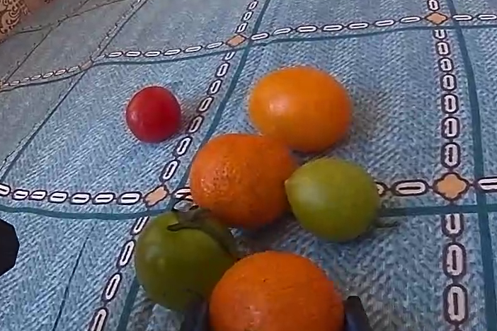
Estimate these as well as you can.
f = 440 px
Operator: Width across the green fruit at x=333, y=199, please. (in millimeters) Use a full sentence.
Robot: The green fruit at x=333, y=199 is roughly 28 mm across.
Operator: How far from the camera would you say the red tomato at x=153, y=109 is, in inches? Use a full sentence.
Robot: The depth of the red tomato at x=153, y=109 is 8.2 in.
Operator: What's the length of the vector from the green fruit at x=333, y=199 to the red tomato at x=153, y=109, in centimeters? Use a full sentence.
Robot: The real-world distance between the green fruit at x=333, y=199 and the red tomato at x=153, y=109 is approximately 11.6 cm.
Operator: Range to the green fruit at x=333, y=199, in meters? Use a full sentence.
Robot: In this image, the depth of the green fruit at x=333, y=199 is roughly 0.137 m.
